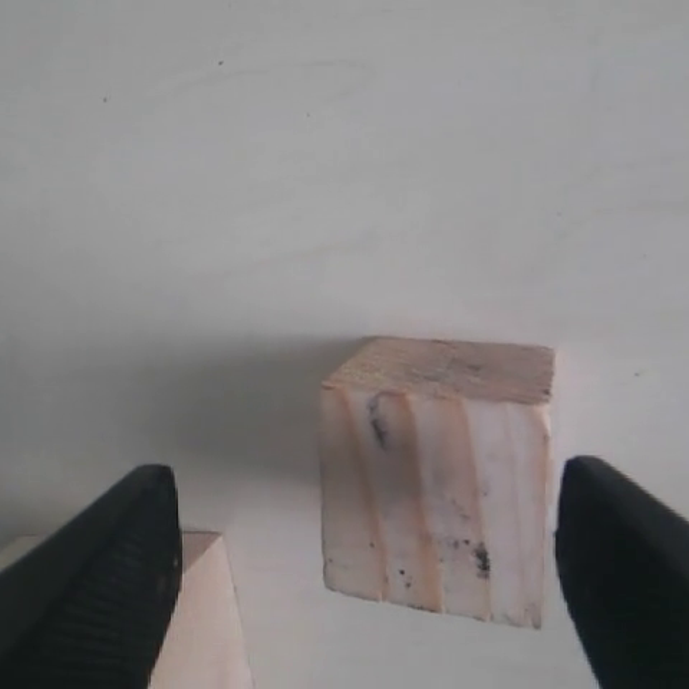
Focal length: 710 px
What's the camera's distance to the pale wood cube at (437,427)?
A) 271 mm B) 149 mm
B
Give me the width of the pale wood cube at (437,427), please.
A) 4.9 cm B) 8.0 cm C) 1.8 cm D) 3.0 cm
A
